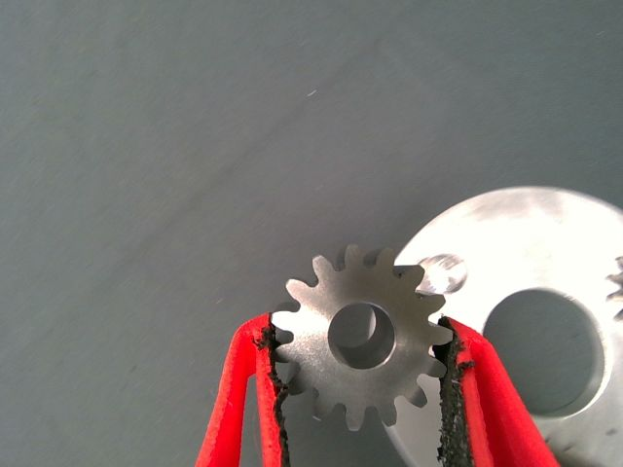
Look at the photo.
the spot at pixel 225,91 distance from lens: 18.2 centimeters.
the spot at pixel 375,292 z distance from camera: 8.6 centimeters.
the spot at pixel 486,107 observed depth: 17.6 centimeters.
